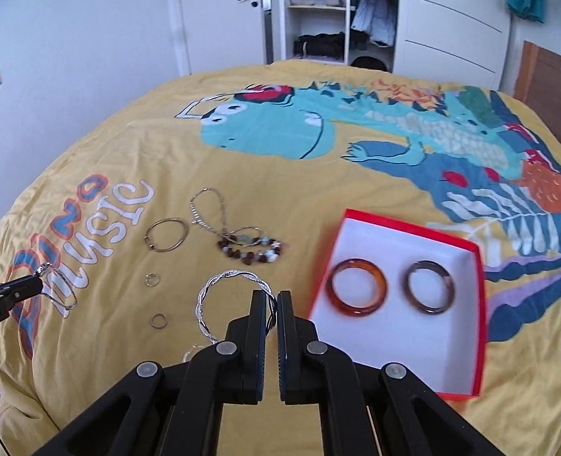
What's the range from the camera to pixel (255, 178)? Give it in m. Roughly is fine. Leave out the unit.
Answer:
0.42
Pixel (450, 280) or pixel (134, 187): which one is farther away from the camera?
Answer:
pixel (134, 187)
What's the distance from my viewpoint to pixel (382, 43)? Give it in m. Roughly is fine. Leave out the unit.
Answer:
1.10
Can you estimate how far pixel (382, 43) is from pixel (255, 178)? Give it in m. Roughly is fine. Leave out the unit.
Answer:
1.35
